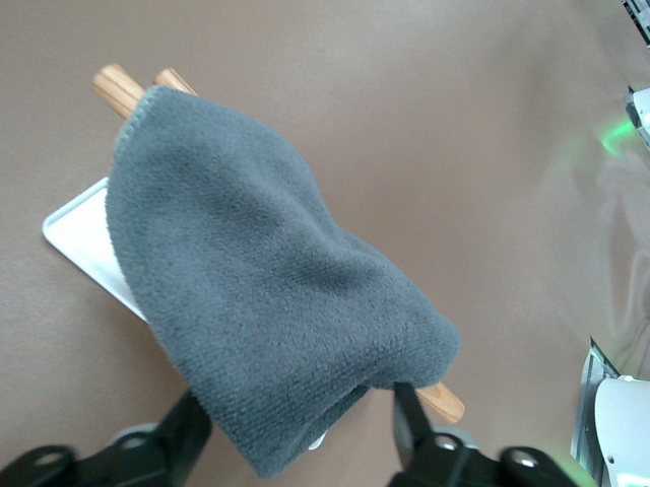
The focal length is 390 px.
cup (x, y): no cup visible
depth to the towel at <265, 294>: 13.7 cm
camera depth of pixel <270, 94>: 37.8 cm
depth excess of pixel <632, 69> over pixel <138, 35>: 98.4 cm
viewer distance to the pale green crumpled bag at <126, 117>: not visible
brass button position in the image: not in the image
